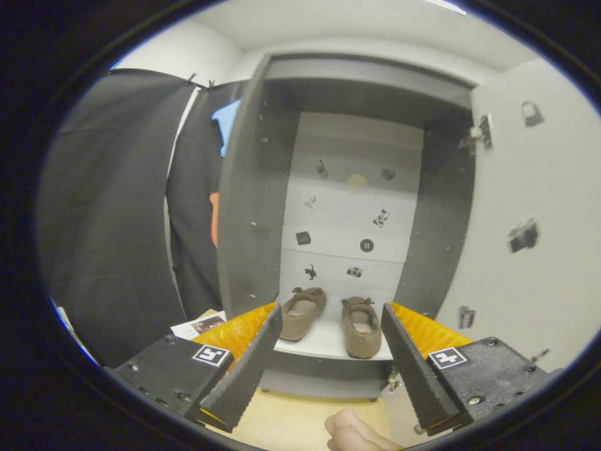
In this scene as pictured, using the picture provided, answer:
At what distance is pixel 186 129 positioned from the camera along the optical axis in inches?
32.35

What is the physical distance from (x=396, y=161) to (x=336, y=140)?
0.172 meters

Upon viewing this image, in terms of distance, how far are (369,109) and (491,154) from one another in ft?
1.071

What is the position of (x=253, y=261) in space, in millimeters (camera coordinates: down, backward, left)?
(75, -369, 88)

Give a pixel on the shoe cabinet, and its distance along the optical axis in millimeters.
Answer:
[355,207], 509 millimeters

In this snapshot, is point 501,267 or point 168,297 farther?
point 168,297

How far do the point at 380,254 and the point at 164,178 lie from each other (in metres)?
0.989

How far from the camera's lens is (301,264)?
0.556m

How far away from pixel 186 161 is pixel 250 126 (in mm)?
759

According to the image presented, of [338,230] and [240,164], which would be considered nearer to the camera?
[240,164]

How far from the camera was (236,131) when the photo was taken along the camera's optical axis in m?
0.241

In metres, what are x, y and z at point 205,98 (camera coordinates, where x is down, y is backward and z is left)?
(-0.782, -0.811, 0.549)

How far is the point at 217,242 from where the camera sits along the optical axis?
26.4 cm

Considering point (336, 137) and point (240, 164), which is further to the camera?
point (336, 137)

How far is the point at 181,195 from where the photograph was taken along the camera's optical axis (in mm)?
846

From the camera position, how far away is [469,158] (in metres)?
0.220

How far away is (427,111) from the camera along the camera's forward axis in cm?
30.1

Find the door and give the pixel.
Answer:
(538, 232)

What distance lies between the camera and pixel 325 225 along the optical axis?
1.734 feet
